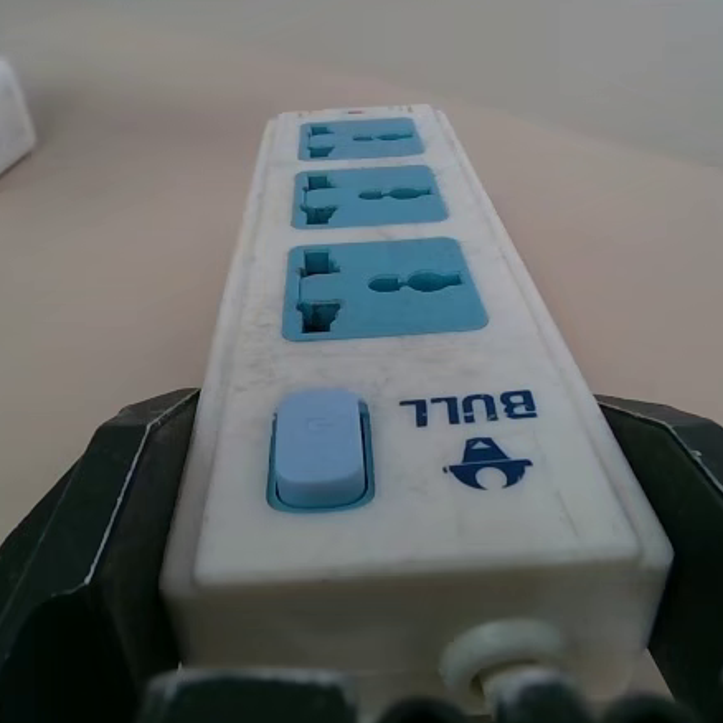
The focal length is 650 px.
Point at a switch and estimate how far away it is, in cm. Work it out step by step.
Location: (317, 454)
Edges: (273, 448), (363, 448)
Apparent size = 363 - 273 = 90 px
Actual size ~ 1.0 cm
Distance = focal length * actual size / apparent size = 650 * 1.0 / 90 = 7.2 cm
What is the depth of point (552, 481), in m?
0.072
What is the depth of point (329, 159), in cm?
15.5
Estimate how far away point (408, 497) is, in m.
0.071
